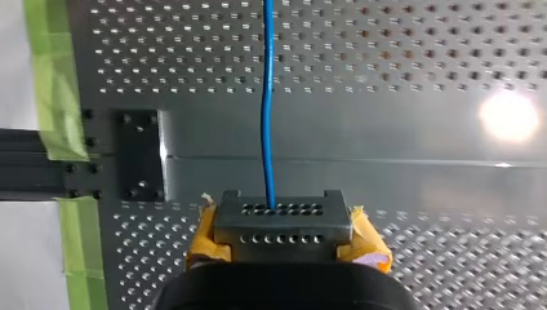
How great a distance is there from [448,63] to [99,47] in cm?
34.8

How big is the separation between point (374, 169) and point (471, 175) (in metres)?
0.090

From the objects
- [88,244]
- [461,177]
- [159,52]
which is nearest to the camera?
[461,177]

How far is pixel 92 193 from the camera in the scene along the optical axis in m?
0.442

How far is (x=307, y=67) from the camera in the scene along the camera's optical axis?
380mm

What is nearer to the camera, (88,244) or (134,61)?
(134,61)

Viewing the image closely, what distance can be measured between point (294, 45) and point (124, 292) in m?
0.340

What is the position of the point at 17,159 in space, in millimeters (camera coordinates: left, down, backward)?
(303, -8, -458)

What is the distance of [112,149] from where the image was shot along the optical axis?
1.404 ft

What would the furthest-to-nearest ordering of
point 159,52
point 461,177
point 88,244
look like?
point 88,244, point 159,52, point 461,177

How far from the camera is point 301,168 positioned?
39.8 centimetres

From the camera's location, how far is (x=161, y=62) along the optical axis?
1.321ft

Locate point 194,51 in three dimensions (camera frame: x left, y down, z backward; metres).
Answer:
(0.082, -0.116, -0.393)

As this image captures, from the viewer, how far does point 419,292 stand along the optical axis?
401 millimetres

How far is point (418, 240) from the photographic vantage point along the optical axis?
0.392 m

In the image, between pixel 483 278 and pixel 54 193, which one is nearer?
pixel 483 278

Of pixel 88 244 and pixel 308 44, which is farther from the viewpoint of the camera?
pixel 88 244

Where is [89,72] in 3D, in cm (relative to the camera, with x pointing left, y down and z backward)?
(19.8, -9.9, -41.6)

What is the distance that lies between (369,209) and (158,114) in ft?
0.789

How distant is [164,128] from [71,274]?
0.712 ft

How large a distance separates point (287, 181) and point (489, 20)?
237mm

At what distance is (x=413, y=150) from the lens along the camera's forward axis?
377mm

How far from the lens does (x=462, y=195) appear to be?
0.377 metres
